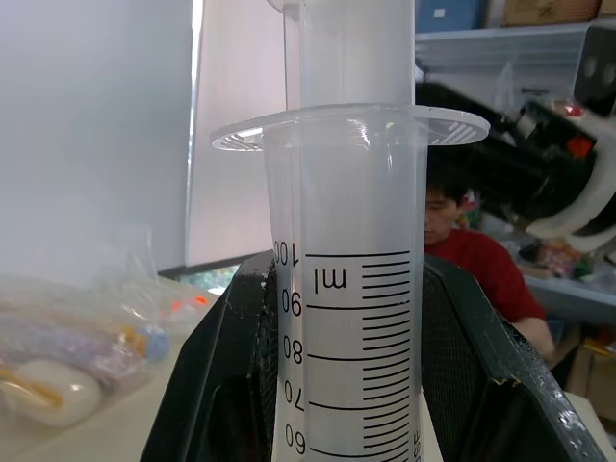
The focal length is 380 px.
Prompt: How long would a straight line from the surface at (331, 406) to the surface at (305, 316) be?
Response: 0.020 metres.

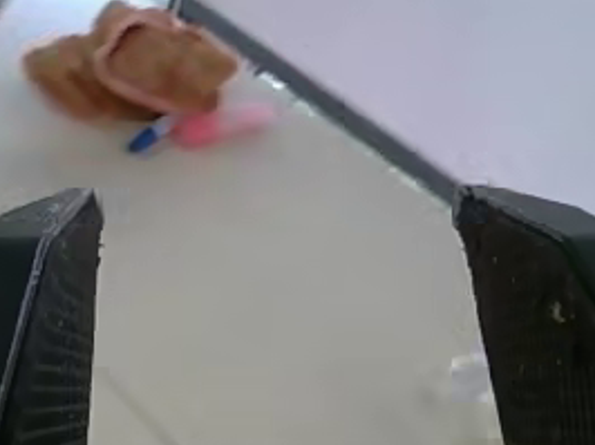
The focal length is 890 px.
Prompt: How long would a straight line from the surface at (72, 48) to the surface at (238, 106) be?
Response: 0.172 metres.

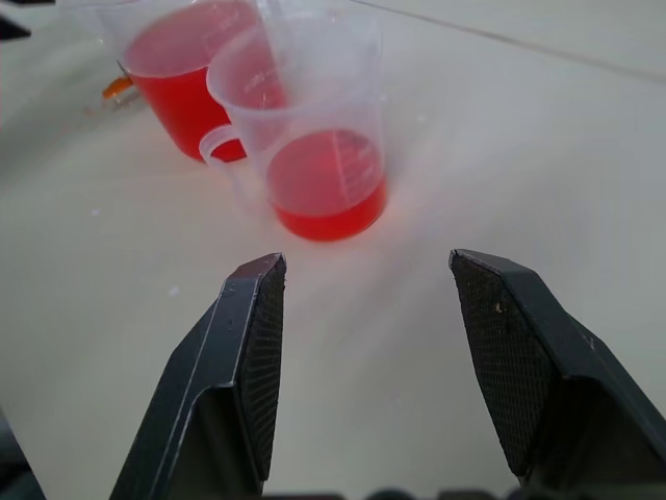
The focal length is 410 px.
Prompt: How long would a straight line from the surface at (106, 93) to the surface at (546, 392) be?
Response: 0.381 metres.

